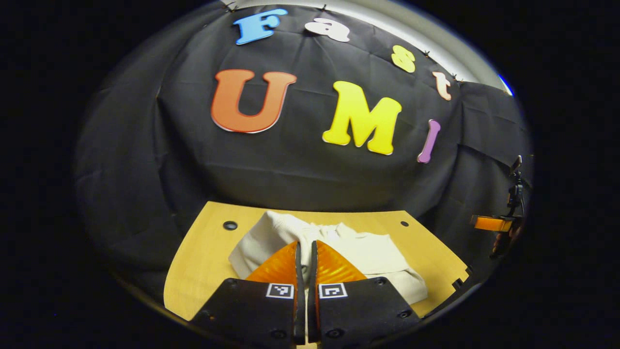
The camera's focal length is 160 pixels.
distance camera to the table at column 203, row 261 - 10.8 inches
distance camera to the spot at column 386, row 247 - 19.2 inches
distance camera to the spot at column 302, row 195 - 24.8 inches
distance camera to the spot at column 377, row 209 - 30.1 inches
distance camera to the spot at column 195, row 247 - 12.1 inches
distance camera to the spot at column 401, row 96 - 21.1 inches
